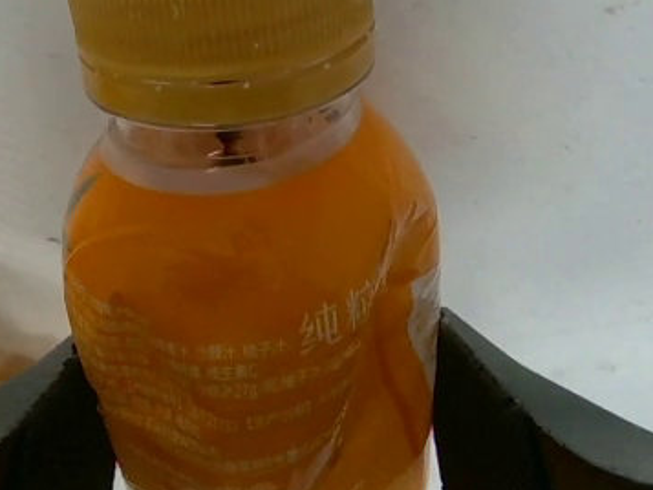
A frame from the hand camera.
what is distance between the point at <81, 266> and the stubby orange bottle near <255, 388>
2.9 cm
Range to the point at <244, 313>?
9.2 cm
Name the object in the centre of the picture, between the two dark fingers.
It is a plastic bottle with orange contents and printed Chinese text.
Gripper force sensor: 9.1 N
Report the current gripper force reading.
The gripper force reading is 9.1 N.
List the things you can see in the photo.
A capped bottle of orange liquid, dark gripper fingers on either side of it, and a pale surface behind.
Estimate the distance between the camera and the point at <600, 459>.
7.3 cm
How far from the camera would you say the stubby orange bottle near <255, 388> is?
9.8 cm
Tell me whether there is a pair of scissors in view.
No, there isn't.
